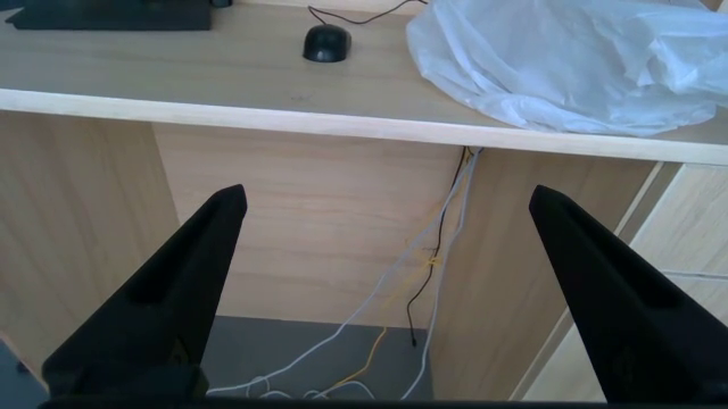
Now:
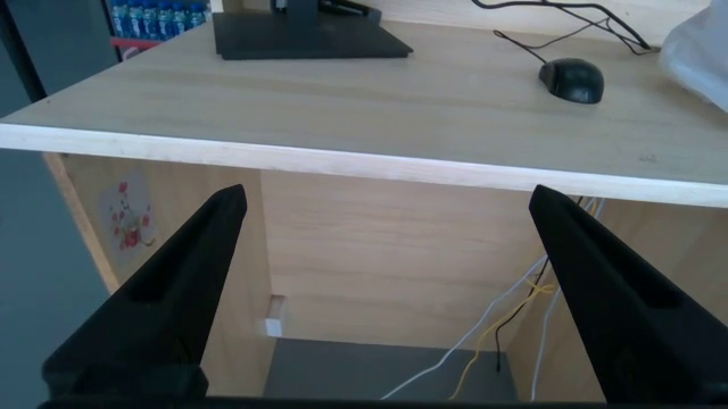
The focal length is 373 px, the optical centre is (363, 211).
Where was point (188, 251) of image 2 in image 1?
on the gripper
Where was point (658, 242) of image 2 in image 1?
[501, 209]
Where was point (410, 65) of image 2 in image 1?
[198, 36]
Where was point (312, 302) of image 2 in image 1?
[232, 278]
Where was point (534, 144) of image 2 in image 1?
[210, 89]
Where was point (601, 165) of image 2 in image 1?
[248, 102]
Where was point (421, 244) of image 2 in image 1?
[319, 220]
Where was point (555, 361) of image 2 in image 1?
[450, 333]
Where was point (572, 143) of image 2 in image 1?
[248, 88]
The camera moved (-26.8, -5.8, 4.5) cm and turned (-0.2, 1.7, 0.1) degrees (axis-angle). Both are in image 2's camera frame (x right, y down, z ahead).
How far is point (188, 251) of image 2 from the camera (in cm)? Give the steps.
In image 1: it moves with the camera, so can't triangulate
Estimated depth ≈ 9.7 cm
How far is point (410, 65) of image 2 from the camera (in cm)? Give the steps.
In image 1: (198, 36)
Lens distortion: small
Corrected for the turn = (198, 36) rotated by (0.2, -1.7, -0.1) degrees = (184, 32)
Disparity in x = 184 − 410 = -226 px
Pixels from centre = 184 − 363 = -179 px
Depth = (focal length × move right − pixels from centre × move ahead) ÷ disparity = (373 × (-26.8) − (-179) × 4.5) ÷ (-226) = (-9996.4 − (-805.5)) ÷ (-226) = -9190.9 ÷ (-226) = 40.7 cm
